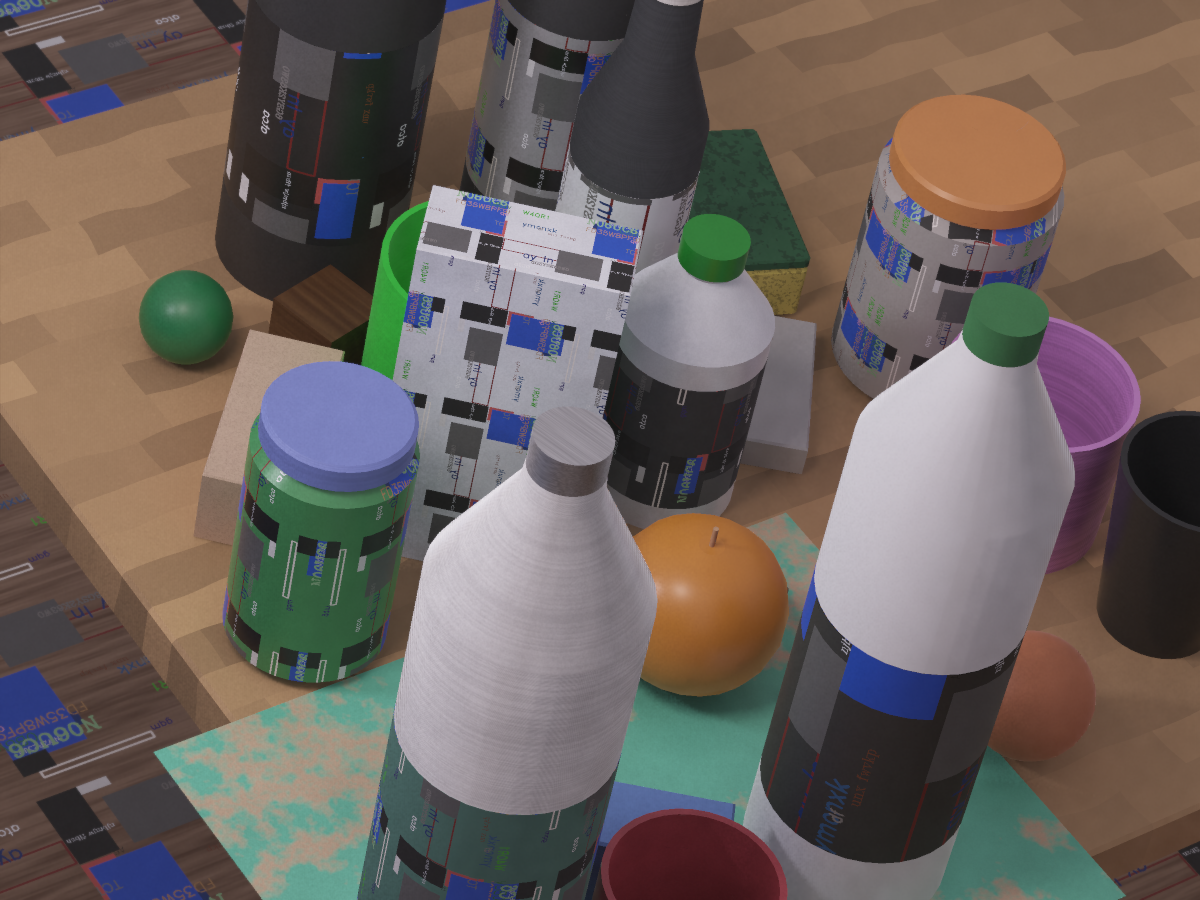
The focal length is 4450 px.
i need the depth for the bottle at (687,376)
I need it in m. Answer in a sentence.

From where the picture was taken, the bottle at (687,376) is about 1.94 meters away.

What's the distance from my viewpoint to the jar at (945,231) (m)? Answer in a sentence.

The distance from the camera to the jar at (945,231) is 2.01 meters.

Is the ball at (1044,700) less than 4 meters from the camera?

Yep

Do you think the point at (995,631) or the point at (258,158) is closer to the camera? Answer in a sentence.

Of the point at (995,631) and the point at (258,158), the shallower in depth is the point at (995,631).

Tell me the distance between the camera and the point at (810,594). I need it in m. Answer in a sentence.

From the lens, the point at (810,594) is about 1.78 meters away.

